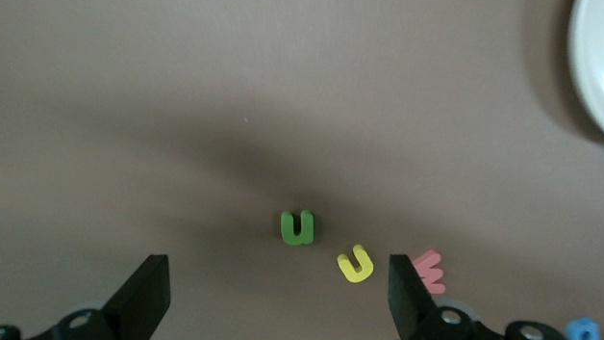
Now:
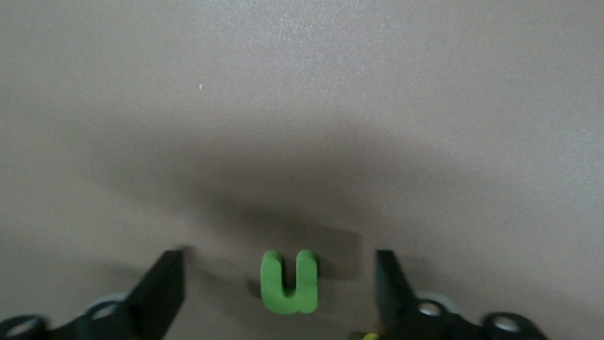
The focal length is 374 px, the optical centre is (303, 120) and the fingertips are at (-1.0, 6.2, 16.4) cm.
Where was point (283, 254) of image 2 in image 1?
[293, 212]
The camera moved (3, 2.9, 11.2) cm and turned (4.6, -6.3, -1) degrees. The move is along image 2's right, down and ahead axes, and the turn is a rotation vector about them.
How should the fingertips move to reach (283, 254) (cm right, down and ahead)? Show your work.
In image 1: (293, 212)
Lens distortion: small
Corrected for the turn = (293, 212) rotated by (-4.6, 6.3, 1) degrees = (333, 245)
Disparity in x = 333 - 283 = 50 px
Pixels from centre = 333 - 303 = 30 px
Depth = (focal length * move right - pixels from centre * move ahead) / disparity = (374 * 3 - 30 * 11.2) / 50 = (1122 - 336) / 50 = 786 / 50 = 15.7 cm
Right of the camera = (x - centre x) * depth / focal length = (283 - 303) * 15.7 / 374 = -0.8 cm
Down from the camera = (y - centre y) * depth / focal length = (254 - 120) * 15.7 / 374 = 5.6 cm
From the fingertips = (right, down, depth) - fingertips = (-0.8, 5.6, 15.7) - (-1.0, 6.2, 16.4) = (0.2, -0.6, -0.7) cm
Would closing now pinch that exact spot? yes
